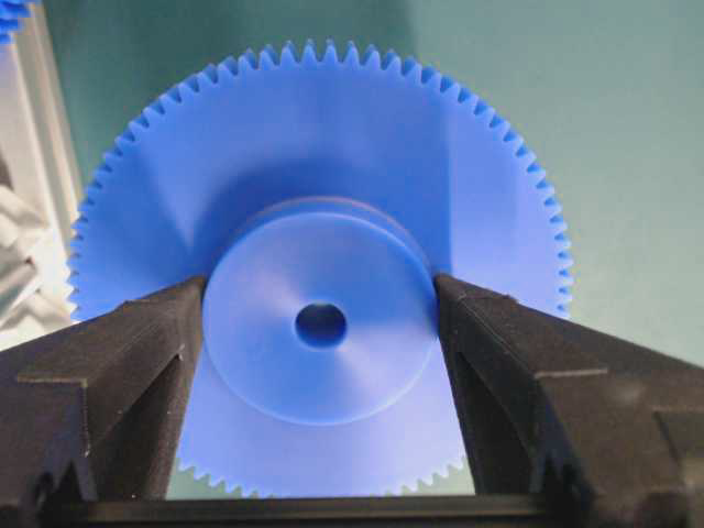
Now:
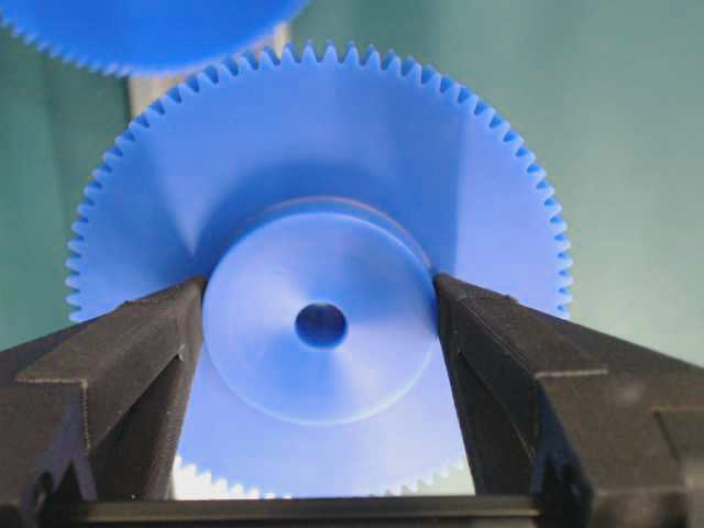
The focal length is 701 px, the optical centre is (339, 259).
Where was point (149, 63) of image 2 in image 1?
out of view
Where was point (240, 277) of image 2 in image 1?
moved
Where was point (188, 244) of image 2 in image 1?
moved
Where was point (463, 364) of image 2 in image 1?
on the gripper
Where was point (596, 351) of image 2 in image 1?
on the gripper
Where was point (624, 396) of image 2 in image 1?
on the gripper
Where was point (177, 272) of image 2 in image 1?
moved
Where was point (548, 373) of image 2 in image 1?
on the gripper
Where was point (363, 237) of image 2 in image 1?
moved
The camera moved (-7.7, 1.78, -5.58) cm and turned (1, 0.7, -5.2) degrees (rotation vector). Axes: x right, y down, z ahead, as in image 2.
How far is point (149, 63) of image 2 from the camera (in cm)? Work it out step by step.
Match in image 1: out of view, so can't triangulate
Estimated depth ≈ 25.8 cm
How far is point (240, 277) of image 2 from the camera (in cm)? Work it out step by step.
Match in image 1: it moved, so can't triangulate
Estimated depth ≈ 15.0 cm
